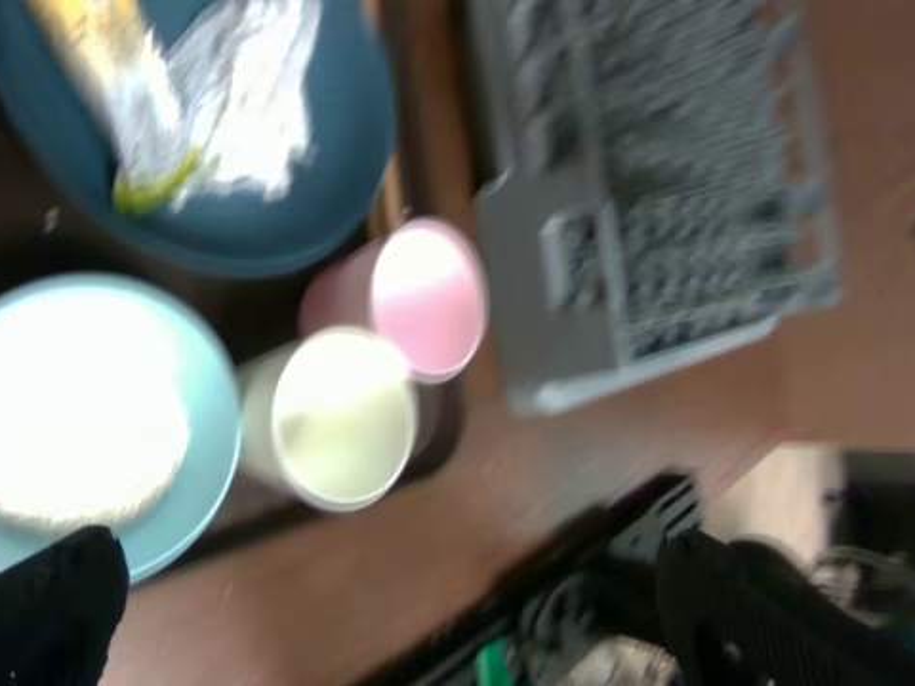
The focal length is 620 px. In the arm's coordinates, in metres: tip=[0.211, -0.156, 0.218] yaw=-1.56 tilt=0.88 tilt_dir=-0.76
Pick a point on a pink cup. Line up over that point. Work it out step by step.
Pink cup: pixel (405, 288)
Spot straight below the gripper: (54, 471)
Gap right in the image: about 0.139 m
Gap up in the image: about 0.089 m
Image right, in the arm's axes = (cos(yaw), sin(yaw)) = (cos(-1.56), sin(-1.56)) = (0.011, -1.000)
Image up, in the arm's axes = (-sin(yaw), cos(yaw)) = (1.000, 0.011)
Move = gap right * image right + gap up * image up = 0.139 * (0.011, -1.000) + 0.089 * (1.000, 0.011) = (0.091, -0.138) m
Goal = tip + move = (0.211, -0.156) + (0.091, -0.138) = (0.302, -0.294) m
Distance to move = sqrt(0.091^2 + (-0.138)^2) = 0.165 m
Lined up to begin with (within 0.02 m)? 0.165 >= 0.02, so no
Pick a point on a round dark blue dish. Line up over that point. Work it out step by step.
Round dark blue dish: pixel (243, 237)
Spot straight below the gripper: (54, 471)
Gap right in the image: about 0.080 m
Gap up in the image: about 0.117 m
Image right, in the arm's axes = (cos(yaw), sin(yaw)) = (cos(-1.56), sin(-1.56)) = (0.011, -1.000)
Image up, in the arm's axes = (-sin(yaw), cos(yaw)) = (1.000, 0.011)
Move = gap right * image right + gap up * image up = 0.080 * (0.011, -1.000) + 0.117 * (1.000, 0.011) = (0.118, -0.079) m
Goal = tip + move = (0.211, -0.156) + (0.118, -0.079) = (0.329, -0.235) m
Distance to move = sqrt(0.118^2 + (-0.079)^2) = 0.142 m
Lined up to begin with (within 0.02 m)? 0.142 >= 0.02, so no
